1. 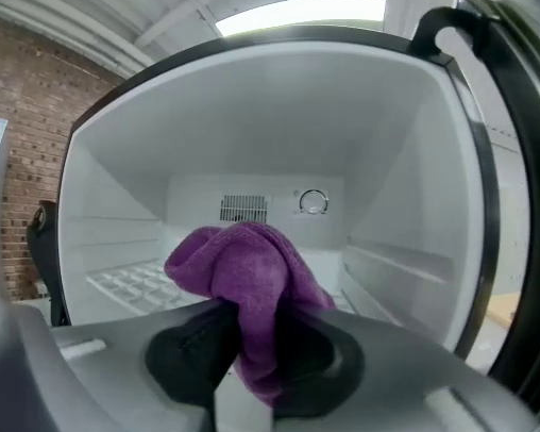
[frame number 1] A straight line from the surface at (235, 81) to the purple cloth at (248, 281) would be 12.2 centimeters long.
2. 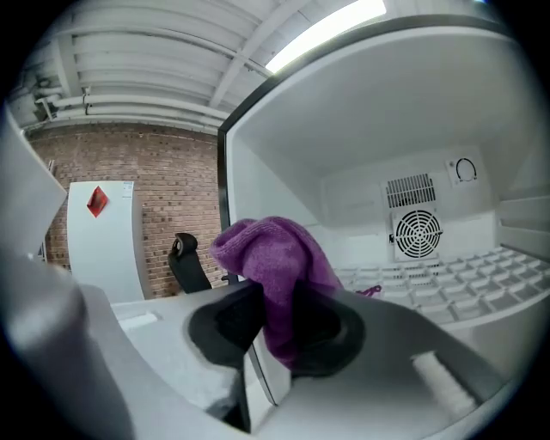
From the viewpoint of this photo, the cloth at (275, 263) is 8.6 centimeters away.
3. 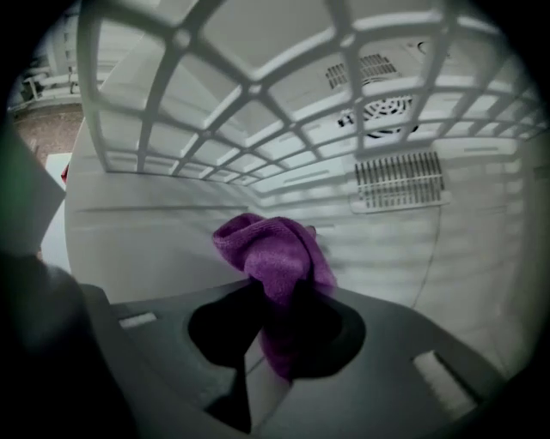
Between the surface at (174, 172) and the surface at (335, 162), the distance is 15.6 centimeters.
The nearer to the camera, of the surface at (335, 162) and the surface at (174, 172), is the surface at (174, 172).
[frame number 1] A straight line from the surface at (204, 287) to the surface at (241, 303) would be 2.8 centimeters long.
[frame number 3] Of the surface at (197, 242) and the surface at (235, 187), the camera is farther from the surface at (235, 187).
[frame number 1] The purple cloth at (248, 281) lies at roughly 8.8 centimeters from the camera.
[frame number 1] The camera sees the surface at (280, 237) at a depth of 9.7 centimeters.
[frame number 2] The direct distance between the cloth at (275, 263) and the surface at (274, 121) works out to 11.8 centimeters.
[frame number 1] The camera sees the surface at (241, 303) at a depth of 8.5 centimeters.
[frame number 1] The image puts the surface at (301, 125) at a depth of 12.5 centimeters.
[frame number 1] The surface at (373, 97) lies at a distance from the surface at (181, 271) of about 16.3 centimeters.
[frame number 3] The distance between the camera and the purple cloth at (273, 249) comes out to 8.5 centimeters.
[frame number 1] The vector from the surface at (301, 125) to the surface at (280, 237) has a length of 9.6 centimeters.
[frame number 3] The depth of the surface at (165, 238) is 8.9 centimeters.
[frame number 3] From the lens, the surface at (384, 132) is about 8.9 centimeters away.
